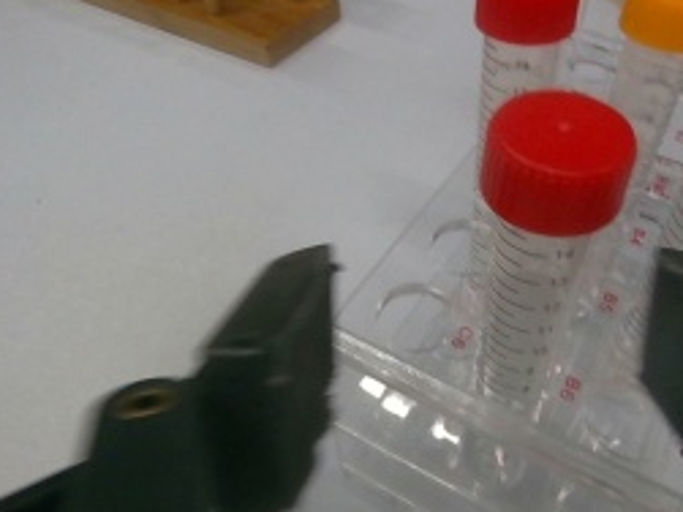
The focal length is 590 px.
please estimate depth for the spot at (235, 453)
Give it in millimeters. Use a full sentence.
The spot at (235, 453) is at a depth of 73 mm.
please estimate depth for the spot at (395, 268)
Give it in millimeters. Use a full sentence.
The spot at (395, 268) is at a depth of 139 mm.
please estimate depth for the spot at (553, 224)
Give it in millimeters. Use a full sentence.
The spot at (553, 224) is at a depth of 76 mm.
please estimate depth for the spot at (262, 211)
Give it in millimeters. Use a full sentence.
The spot at (262, 211) is at a depth of 258 mm.
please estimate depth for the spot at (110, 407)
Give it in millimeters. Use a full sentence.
The spot at (110, 407) is at a depth of 68 mm.
